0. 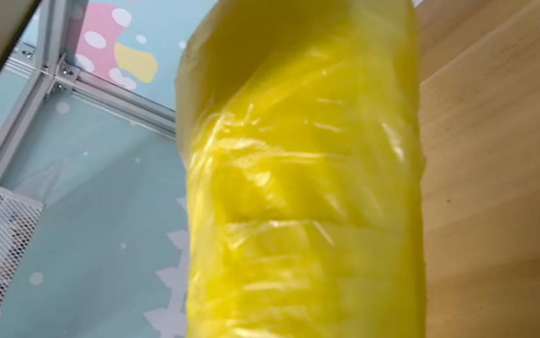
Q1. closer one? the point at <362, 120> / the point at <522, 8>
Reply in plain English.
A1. Pretty sure it's the point at <362, 120>.

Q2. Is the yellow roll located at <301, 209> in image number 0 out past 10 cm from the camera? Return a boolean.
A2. False

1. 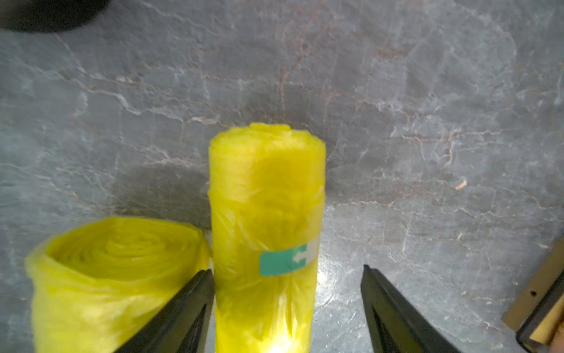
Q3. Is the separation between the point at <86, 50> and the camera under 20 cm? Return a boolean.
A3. True

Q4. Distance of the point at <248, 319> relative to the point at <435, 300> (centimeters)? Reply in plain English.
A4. Roughly 17 cm in a straight line.

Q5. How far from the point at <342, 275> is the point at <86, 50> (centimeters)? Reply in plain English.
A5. About 19 cm.

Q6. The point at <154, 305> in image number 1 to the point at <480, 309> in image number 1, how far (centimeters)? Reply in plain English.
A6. Estimated: 25 cm.

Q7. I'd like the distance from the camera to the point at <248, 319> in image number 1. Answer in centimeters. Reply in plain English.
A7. About 8 cm from the camera.

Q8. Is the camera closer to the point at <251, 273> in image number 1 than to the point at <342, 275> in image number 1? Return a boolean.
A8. True

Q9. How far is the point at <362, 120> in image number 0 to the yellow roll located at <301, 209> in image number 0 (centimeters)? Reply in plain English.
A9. 2 cm

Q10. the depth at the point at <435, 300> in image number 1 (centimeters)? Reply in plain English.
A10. Depth: 16 cm.

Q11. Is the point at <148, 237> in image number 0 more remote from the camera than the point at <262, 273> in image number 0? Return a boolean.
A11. True

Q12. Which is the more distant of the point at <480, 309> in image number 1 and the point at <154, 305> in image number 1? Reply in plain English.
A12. That's the point at <480, 309> in image number 1.

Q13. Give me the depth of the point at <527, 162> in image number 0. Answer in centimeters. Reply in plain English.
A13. 14 cm, roughly.

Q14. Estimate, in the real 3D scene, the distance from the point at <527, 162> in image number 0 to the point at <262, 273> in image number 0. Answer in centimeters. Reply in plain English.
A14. I'd say 11 cm.

